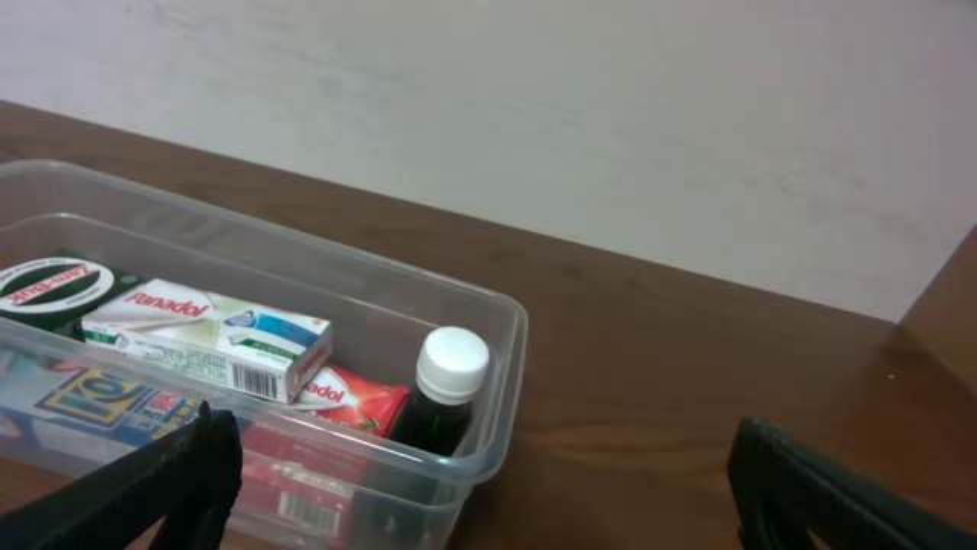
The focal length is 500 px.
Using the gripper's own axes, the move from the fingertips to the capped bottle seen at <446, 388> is 1.7 cm to the left, 6.6 cm down and 10.6 cm forward.
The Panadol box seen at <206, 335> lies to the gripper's left.
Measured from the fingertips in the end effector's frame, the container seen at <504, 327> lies 1.1 cm to the right, 7.5 cm down and 17.4 cm forward.
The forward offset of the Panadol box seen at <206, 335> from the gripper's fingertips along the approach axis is 15.1 cm.
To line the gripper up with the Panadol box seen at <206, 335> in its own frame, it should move 14.8 cm to the left and 6.7 cm down.
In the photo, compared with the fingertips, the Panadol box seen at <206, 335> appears higher.
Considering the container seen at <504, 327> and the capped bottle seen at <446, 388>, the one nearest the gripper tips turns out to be the capped bottle.
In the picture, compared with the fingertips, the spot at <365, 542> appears lower.
